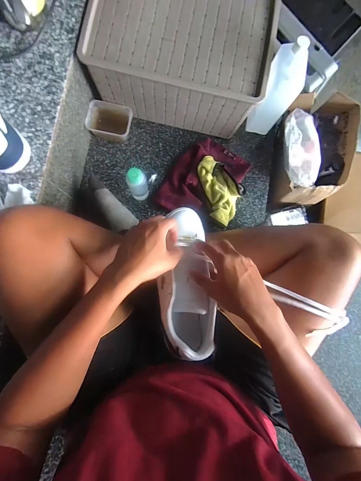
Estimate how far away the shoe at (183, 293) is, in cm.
46.3
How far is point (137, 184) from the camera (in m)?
0.566
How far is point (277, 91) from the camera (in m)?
0.553
